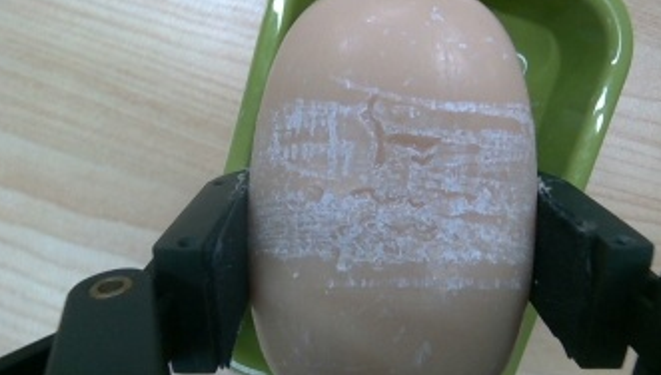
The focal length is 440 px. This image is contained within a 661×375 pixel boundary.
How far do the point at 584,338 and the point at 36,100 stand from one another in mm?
176

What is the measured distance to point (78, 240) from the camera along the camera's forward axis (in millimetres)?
161

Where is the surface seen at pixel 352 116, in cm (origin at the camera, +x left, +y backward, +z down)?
(-0.4, -7.2, -1.2)

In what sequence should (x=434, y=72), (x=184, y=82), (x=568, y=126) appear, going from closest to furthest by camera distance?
(x=434, y=72) < (x=568, y=126) < (x=184, y=82)

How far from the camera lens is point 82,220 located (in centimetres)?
16.0

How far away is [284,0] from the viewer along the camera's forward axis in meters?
0.11

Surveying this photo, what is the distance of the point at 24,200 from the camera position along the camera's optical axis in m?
0.16

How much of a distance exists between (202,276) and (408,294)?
0.108 feet

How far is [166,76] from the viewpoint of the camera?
150 millimetres

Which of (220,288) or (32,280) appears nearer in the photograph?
(220,288)

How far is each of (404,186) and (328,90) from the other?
0.02m

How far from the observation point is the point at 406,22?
73mm

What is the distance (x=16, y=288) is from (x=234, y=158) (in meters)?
0.11

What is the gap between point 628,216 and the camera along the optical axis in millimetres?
145

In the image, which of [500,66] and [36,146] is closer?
[500,66]

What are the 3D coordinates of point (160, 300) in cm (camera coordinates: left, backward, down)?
(2.6, -6.9, 1.7)

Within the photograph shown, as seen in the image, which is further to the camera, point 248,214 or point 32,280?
point 32,280

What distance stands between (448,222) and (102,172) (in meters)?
0.13

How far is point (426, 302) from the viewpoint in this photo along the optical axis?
0.07m

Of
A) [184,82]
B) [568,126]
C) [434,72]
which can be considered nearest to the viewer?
[434,72]

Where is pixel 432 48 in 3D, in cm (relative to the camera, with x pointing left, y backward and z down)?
(-1.7, -7.2, -2.3)

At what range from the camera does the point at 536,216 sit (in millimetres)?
84

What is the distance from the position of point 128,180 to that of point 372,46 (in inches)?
4.56
